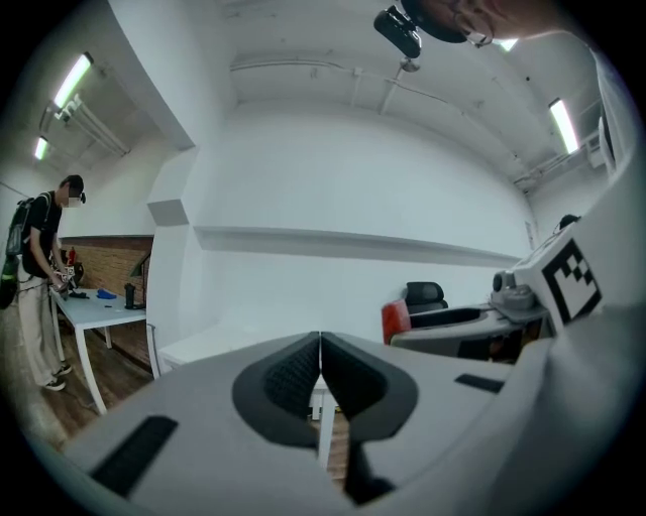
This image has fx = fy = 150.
Q: need distance point (421,280) to point (315,221)
Options: 41.4 inches | 25.5 inches
A: 41.4 inches
Q: Tell which is farther away: point (315,221) or point (421,280).
Options: point (315,221) | point (421,280)
A: point (421,280)
Q: How far off is point (403,297) from whoever took this picture?
Options: 65.2 inches | 46.1 inches | 32.6 inches | 23.0 inches
A: 46.1 inches
Q: How far is point (372,170) to point (403,297)?
Options: 76.4 inches | 43.2 inches
A: 43.2 inches
Q: Distance of point (272,292) relative to point (302,264)?
Options: 12.2 inches | 3.6 inches | 6.6 inches
A: 12.2 inches
Q: Distance of point (325,307) from the lens?
Options: 43.3 inches | 20.8 inches
A: 43.3 inches
Q: What is the depth value of point (272,292)?
Options: 321.0 inches | 83.3 inches | 163.6 inches | 42.5 inches
A: 42.5 inches
